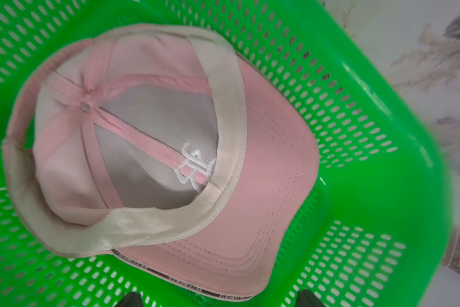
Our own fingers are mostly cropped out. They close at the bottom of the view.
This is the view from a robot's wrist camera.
Out of the pink baseball cap @ x=264, y=180 and the green basket @ x=376, y=127, the TCP is closer to the pink baseball cap.
